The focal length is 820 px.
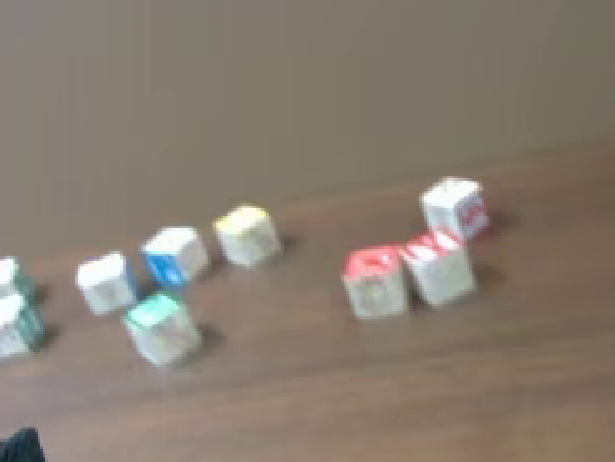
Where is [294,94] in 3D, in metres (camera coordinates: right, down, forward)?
(-0.008, -0.104, 0.624)

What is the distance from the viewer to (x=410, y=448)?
0.375m

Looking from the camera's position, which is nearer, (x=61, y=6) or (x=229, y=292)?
(x=229, y=292)

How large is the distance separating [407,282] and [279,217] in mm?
187

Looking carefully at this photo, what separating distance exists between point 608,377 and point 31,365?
1.234 feet

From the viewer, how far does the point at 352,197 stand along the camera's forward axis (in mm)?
638

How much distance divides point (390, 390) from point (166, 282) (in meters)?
0.238

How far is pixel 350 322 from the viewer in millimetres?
484

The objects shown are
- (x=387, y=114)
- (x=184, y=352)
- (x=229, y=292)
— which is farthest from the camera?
(x=387, y=114)

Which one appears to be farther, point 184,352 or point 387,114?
point 387,114

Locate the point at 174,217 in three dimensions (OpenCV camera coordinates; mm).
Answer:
(-106, -12, 698)

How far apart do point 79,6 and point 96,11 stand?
0.013 m

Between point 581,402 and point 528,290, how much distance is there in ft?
0.331

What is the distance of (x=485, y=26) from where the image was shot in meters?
0.568

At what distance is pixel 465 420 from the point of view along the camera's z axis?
0.377 m

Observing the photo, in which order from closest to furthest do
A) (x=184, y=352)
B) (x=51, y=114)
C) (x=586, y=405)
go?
(x=586, y=405) → (x=184, y=352) → (x=51, y=114)

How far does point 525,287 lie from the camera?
453 mm

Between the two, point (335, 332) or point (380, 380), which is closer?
point (380, 380)

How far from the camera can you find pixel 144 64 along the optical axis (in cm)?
63.6

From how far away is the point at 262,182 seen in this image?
0.666m

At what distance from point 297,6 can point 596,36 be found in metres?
0.217

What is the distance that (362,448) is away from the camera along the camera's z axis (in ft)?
1.271

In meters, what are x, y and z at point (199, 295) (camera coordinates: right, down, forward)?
(-0.071, 0.043, 0.577)
